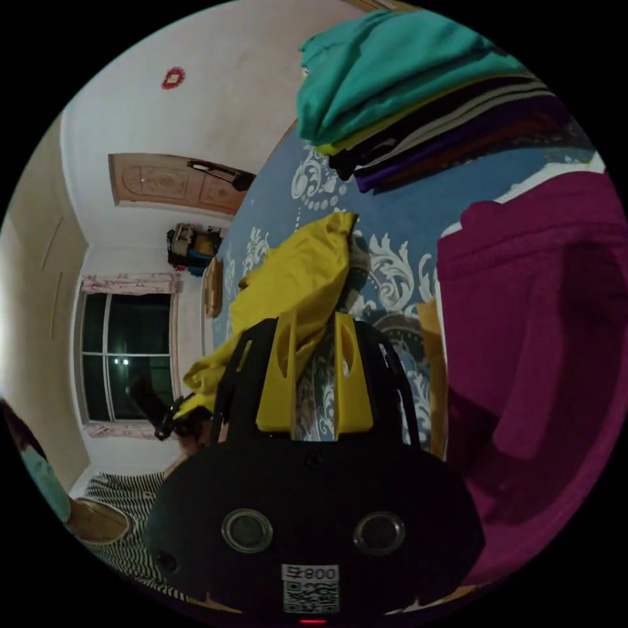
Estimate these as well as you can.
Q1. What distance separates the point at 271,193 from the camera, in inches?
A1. 23.8 in

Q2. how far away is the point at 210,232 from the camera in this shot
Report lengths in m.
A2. 3.344 m

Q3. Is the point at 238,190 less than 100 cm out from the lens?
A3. No

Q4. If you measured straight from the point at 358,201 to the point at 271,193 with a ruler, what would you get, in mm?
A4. 490 mm

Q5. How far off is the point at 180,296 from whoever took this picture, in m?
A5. 3.554 m

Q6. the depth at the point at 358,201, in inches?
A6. 11.4 in

